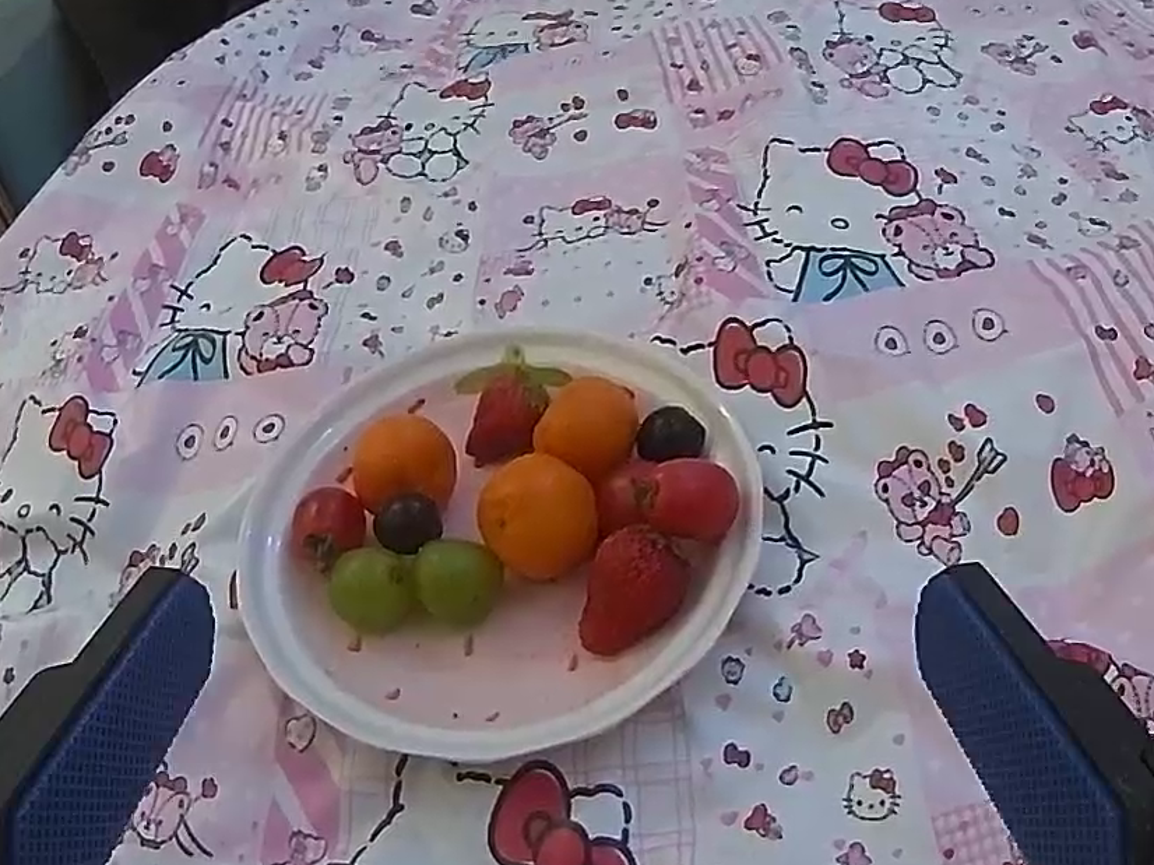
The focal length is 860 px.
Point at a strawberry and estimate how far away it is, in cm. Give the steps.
Position in the image: (640, 582)
Opposite edges: (586, 586), (684, 601)
Size in pixels = sqrt((684 - 586)^2 + (601 - 586)^2) = 99 px
Actual size ≈ 3.3 cm
Distance = focal length * actual size / size in pixels = 860 * 3.3 / 99 = 28.7 cm
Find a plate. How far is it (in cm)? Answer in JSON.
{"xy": [509, 689], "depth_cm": 27.8}
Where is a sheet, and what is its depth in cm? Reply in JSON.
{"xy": [1090, 248], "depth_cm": 34.7}
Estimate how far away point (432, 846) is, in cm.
23.4
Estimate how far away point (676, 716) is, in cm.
25.5
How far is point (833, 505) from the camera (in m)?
0.304
